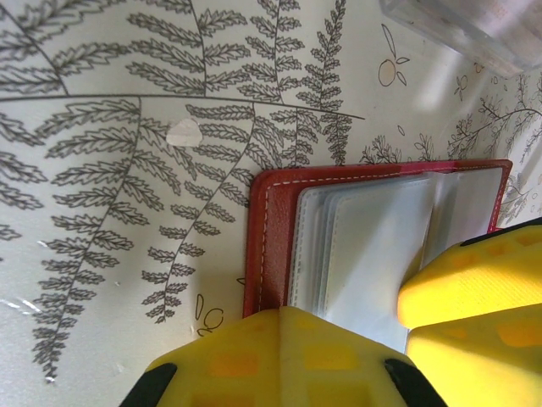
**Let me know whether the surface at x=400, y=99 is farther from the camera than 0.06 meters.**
yep

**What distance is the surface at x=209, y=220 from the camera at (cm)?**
Close to 7.6 centimeters.

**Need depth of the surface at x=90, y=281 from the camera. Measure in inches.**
About 2.5 inches.

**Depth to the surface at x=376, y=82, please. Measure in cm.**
9.9 centimeters or so.

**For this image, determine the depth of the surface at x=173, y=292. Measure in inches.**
Its depth is about 3.0 inches.

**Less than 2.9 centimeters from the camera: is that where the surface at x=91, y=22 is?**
nope

